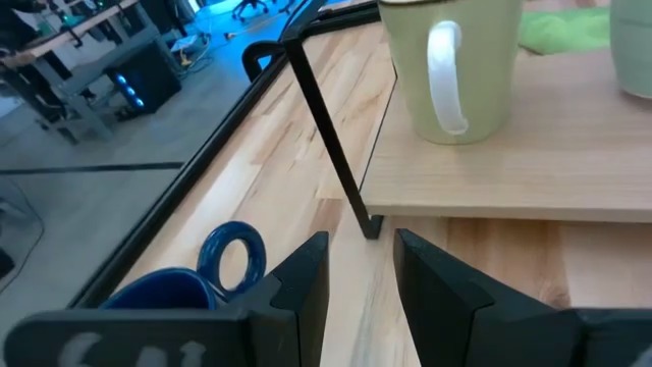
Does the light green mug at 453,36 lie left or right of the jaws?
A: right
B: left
A: right
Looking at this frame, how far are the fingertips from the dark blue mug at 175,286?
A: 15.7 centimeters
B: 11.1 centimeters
A: 15.7 centimeters
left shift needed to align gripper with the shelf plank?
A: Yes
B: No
B: No
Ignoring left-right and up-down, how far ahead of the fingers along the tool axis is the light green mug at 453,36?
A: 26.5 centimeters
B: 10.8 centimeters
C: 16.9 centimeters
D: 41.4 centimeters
B: 10.8 centimeters
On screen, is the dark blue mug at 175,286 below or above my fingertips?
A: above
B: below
B: below
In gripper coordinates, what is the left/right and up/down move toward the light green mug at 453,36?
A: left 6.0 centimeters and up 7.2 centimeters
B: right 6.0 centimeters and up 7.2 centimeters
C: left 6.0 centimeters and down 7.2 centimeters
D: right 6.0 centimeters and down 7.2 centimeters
B: right 6.0 centimeters and up 7.2 centimeters
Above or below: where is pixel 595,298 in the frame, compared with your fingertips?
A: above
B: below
B: below
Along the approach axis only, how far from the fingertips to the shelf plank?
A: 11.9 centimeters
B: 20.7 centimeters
A: 11.9 centimeters
